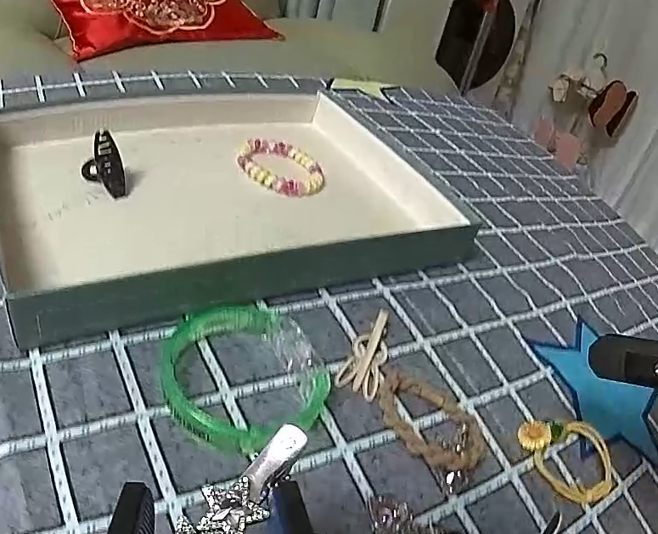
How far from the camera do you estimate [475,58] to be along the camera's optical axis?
5.831 ft

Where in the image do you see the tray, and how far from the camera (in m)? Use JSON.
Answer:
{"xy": [249, 284], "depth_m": 0.263}

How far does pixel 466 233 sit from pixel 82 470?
0.273 meters

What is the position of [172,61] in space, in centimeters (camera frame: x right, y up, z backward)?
(-24.5, 36.0, -82.2)

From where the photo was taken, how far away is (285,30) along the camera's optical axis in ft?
3.593

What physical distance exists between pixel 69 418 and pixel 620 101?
2.418 m

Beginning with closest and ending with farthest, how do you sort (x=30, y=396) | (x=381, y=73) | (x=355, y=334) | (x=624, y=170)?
(x=30, y=396), (x=355, y=334), (x=381, y=73), (x=624, y=170)

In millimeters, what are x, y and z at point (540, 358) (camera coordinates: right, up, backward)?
(139, -53, -317)

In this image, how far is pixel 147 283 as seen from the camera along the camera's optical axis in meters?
0.224

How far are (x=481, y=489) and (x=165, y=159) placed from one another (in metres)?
0.298

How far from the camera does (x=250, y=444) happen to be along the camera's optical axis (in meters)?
0.203

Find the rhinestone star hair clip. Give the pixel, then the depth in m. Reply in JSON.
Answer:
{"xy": [219, 526], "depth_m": 0.118}

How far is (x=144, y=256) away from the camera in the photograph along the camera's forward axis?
0.903 ft

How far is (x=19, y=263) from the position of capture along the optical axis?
245mm

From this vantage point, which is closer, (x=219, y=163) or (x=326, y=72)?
(x=219, y=163)

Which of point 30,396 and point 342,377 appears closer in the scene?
point 30,396

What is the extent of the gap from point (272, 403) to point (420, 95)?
562 millimetres

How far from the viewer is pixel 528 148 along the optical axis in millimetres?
659

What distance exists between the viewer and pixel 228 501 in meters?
0.122
